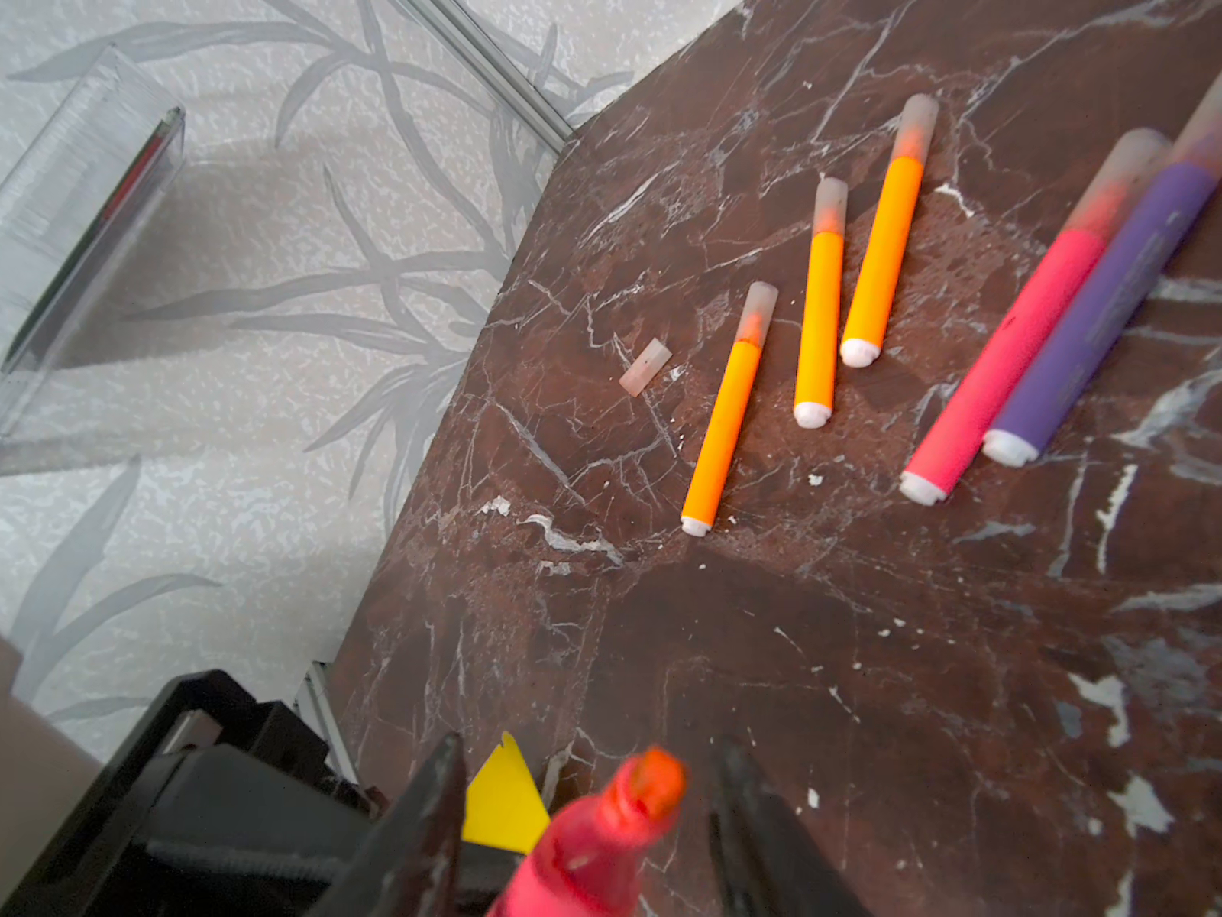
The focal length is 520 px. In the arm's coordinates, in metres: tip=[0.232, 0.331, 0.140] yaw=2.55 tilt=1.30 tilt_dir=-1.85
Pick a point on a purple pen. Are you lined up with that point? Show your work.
Purple pen: at (1113, 254)
Going straight down, the gripper lands at: (883, 820)
Error right in the picture ≈ 0.129 m
Error up in the picture ≈ 0.130 m
Picture right, in the arm's axes = (cos(yaw), sin(yaw)) = (cos(2.55), sin(2.55)) = (-0.830, 0.558)
Picture up, in the arm's axes = (-sin(yaw), cos(yaw)) = (-0.558, -0.830)
Move = error right × picture right + error up × picture up = 0.129 × (-0.830, 0.558) + 0.130 × (-0.558, -0.830) = (-0.180, -0.036) m
New position = tip + move = (0.232, 0.331) + (-0.180, -0.036) = (0.052, 0.295) m
Distance to move = √((-0.180)² + (-0.036)²) = 0.184 m
Lined up (within 0.02 m)? 0.184 ≥ 0.02, so no
